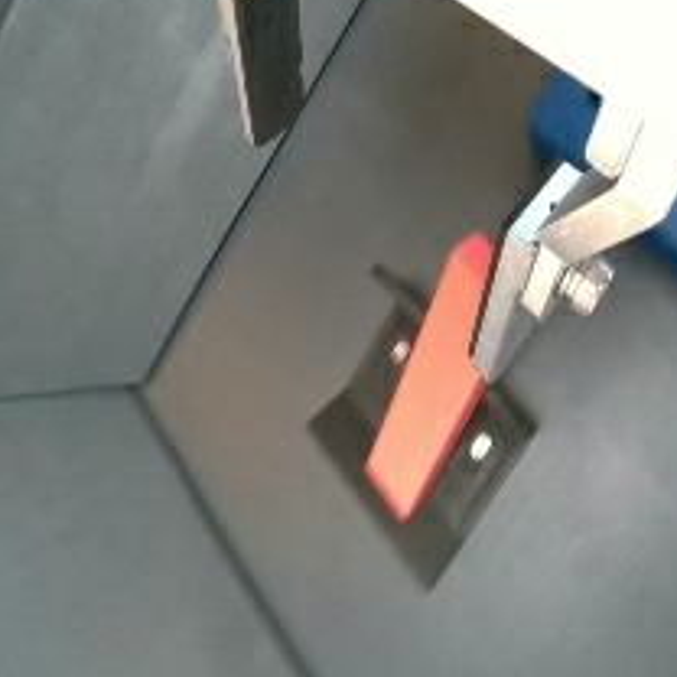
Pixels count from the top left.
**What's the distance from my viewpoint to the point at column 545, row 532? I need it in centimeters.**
33.6 centimeters

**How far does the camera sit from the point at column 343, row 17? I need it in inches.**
16.1 inches

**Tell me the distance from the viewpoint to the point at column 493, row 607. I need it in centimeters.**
34.7 centimeters

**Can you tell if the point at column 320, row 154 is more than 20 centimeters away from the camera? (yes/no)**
yes

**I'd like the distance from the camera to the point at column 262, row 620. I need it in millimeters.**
410 millimeters

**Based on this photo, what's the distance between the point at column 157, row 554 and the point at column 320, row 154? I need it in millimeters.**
281 millimeters

